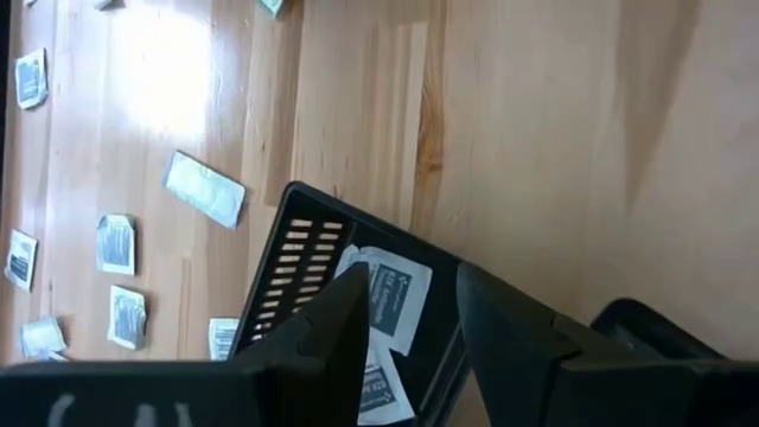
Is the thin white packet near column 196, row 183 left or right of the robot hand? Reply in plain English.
With the gripper as reference, the thin white packet near column 196, row 183 sits to the left.
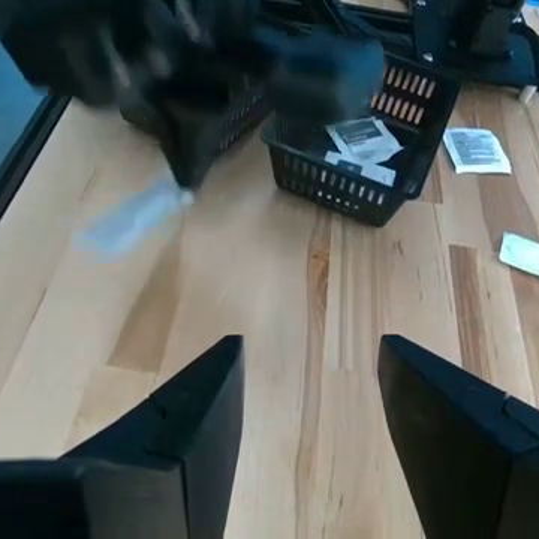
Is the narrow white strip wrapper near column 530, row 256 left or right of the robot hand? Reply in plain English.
With the gripper as reference, the narrow white strip wrapper near column 530, row 256 sits to the right.
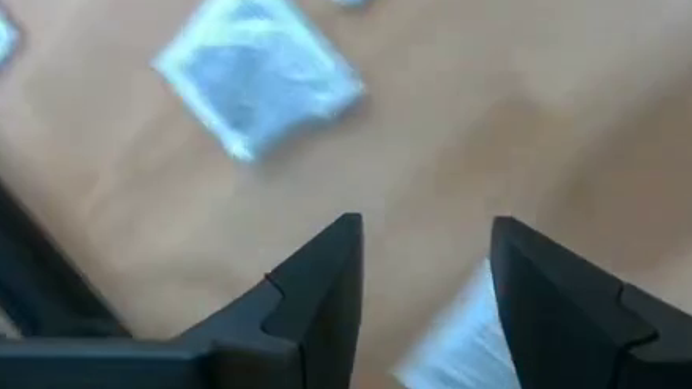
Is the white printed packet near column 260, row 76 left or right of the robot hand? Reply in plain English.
With the gripper as reference, the white printed packet near column 260, row 76 sits to the left.
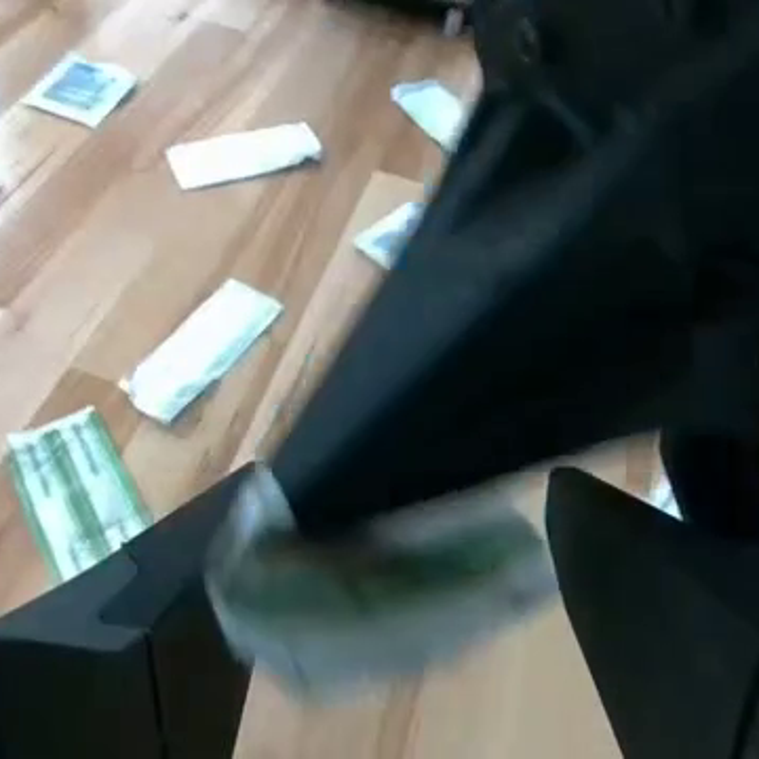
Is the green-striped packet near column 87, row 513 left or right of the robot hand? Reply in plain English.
With the gripper as reference, the green-striped packet near column 87, row 513 sits to the left.
